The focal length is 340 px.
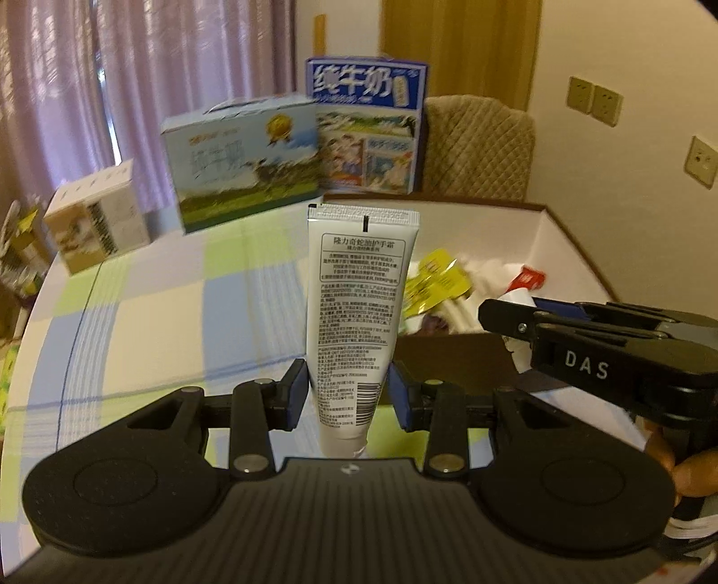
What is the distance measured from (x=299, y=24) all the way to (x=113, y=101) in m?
0.846

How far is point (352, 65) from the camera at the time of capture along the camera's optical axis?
52.2cm

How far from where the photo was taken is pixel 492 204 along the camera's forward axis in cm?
44.8

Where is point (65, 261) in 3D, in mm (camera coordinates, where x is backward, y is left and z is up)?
(-447, 521, 46)

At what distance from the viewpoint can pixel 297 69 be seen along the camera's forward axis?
3.955 ft

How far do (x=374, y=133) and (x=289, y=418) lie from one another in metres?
0.611

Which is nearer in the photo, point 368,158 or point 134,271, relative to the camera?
point 134,271

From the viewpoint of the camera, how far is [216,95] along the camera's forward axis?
1.203 m

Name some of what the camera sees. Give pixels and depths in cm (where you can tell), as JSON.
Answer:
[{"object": "white hand-cream tube", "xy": [357, 310]}, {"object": "checked tablecloth", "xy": [180, 315], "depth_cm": 42.4}, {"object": "padded chair", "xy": [480, 148], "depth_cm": 78.3}, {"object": "small box", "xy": [97, 216], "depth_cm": 44.8}]

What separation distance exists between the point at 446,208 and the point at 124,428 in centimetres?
45.8

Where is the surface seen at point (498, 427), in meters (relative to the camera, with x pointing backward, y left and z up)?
(-0.081, -0.041, -0.039)

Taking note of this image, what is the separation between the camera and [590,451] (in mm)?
53

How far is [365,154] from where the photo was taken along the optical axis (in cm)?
63.8

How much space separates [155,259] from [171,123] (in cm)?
23.8

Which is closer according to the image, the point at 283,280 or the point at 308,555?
the point at 308,555

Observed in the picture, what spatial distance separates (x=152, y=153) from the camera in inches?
48.51

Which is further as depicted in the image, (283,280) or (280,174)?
(280,174)

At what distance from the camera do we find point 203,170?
51.2 centimetres
